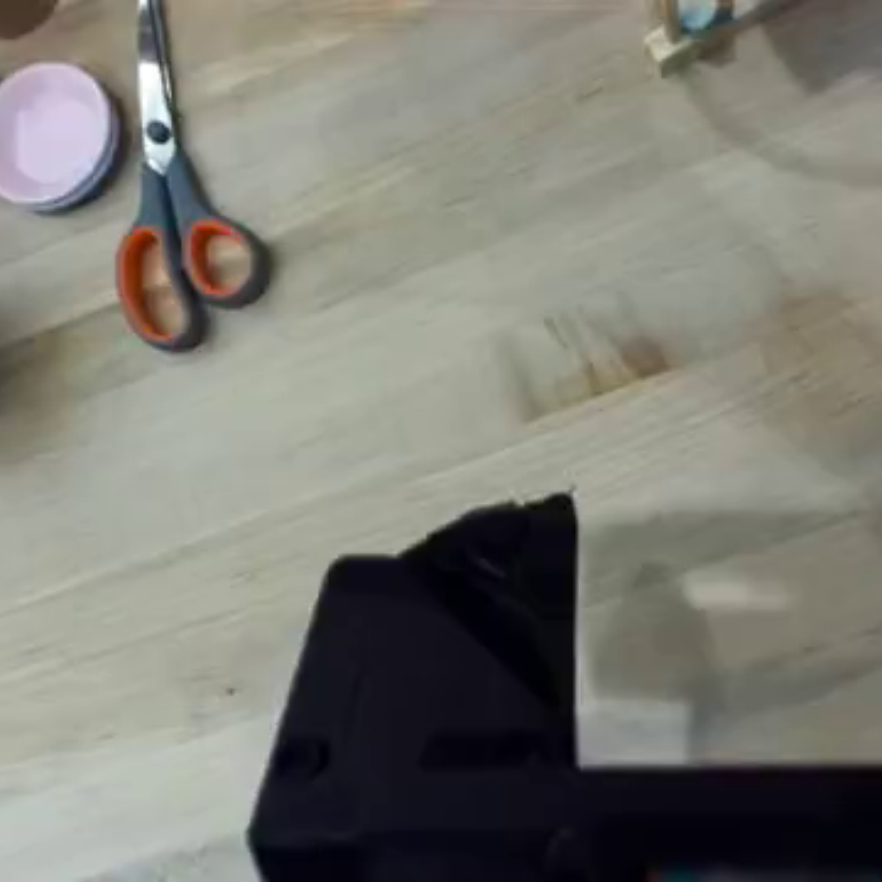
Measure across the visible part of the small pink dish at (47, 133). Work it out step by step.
Real size ≈ 8.4 cm
Edges: (47, 62), (47, 211)
Size in the image = 211 − 62 = 149 px
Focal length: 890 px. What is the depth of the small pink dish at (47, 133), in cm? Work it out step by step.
Depth = focal length × real size / size in the image = 890 × 8.4 / 149 = 50.2 cm
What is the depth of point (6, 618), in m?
0.454
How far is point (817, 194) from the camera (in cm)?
41.6
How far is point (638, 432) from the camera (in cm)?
41.3
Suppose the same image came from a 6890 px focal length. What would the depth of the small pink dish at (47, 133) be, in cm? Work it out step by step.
Depth = focal length × real size / size in the image = 6890 × 8.4 / 149 = 388.4 cm
